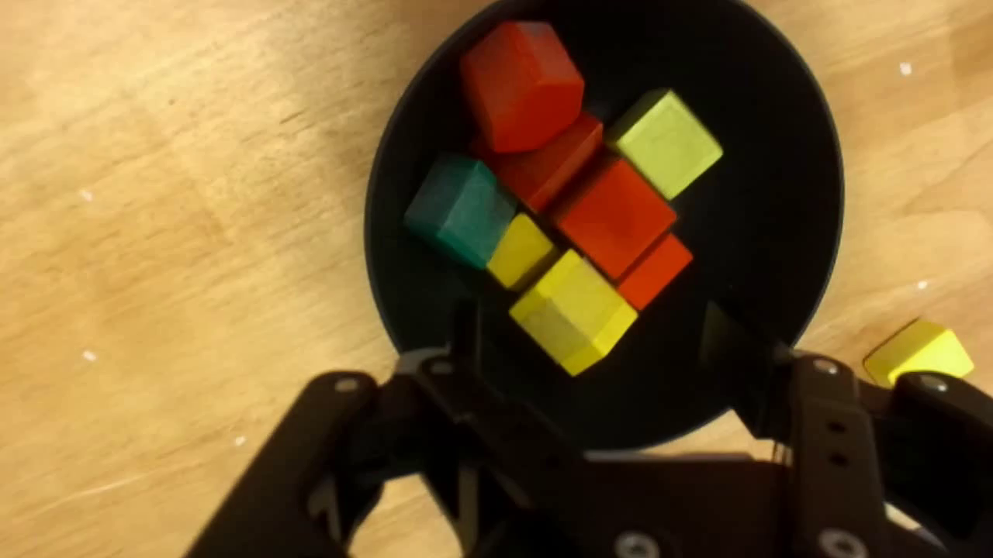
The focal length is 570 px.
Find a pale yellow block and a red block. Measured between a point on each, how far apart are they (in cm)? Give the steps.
Pale yellow block: at (669, 145), depth ≈ 21.6 cm
Red block: at (620, 217), depth ≈ 22.5 cm
Difference in the image plane ≈ 3.1 cm
Depth difference = 22.5 - 21.6 = 0.9 cm
Distance = √(difference in the image plane² + depth difference²) = √(3.1² + 0.9²) = 3.2 cm
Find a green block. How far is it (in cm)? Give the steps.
Location: (462, 209)
Edges: (423, 183), (504, 231)
Apparent size = √((504 - 423)² + (231 - 183)²) = 94 px
Actual size ≈ 3.8 cm
Distance from the camera = focal length · actual size / apparent size = 570 · 3.8 / 94 = 23.0 cm
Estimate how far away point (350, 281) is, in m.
0.262
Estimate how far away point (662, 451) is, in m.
0.302
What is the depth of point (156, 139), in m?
0.238
